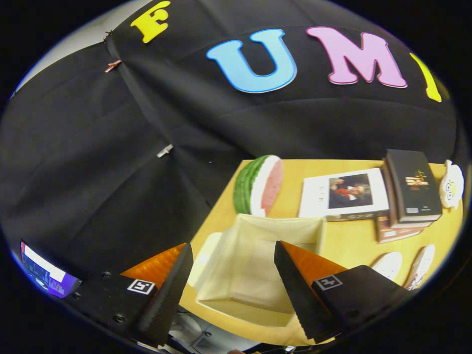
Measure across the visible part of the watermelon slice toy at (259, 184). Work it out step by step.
Actual size ≈ 15.8 cm
Opposite edges: (236, 179), (279, 189)
Apparent size = √((279 − 236)² + (189 − 179)²) = 44 px
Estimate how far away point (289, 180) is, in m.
0.679
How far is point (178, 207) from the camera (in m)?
1.085
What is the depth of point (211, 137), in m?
0.941
